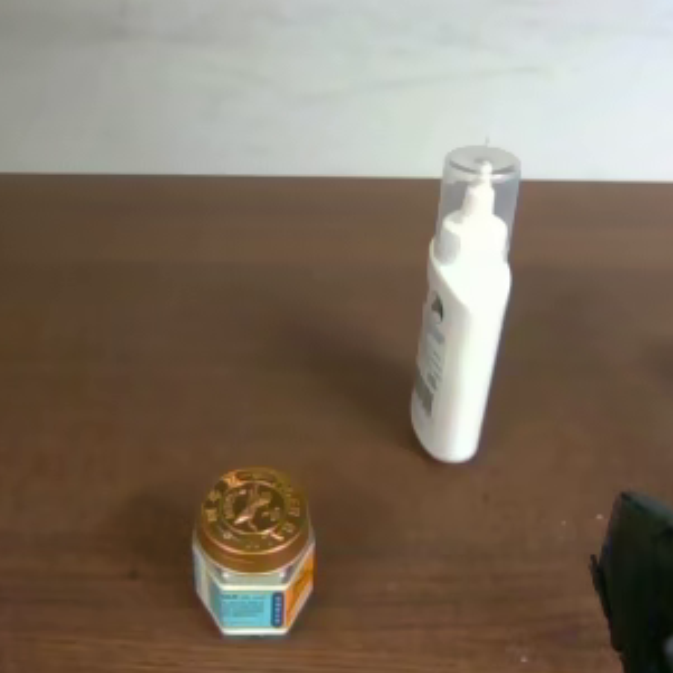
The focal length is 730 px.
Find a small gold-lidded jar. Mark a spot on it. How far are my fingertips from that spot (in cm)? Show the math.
Where the fingertips would meet: pixel (254, 536), depth ≈ 9.5 cm
Small gold-lidded jar: pixel (256, 551), depth ≈ 24.6 cm
Ahead = object depth − fingertip depth = 24.6 − 9.5 = 15.1 cm
Right of the fingertips ≈ -0.1 cm
Down from the fingertips ≈ 5.9 cm
Straight-line distance = √(ahead² + right² + down²) = √(15.1² + (-0.1)² + 5.9²) = 16.2 cm
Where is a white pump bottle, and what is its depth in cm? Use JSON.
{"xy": [466, 311], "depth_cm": 29.6}
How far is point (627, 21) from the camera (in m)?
0.554
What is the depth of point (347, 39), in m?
0.576
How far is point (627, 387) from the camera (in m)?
0.387
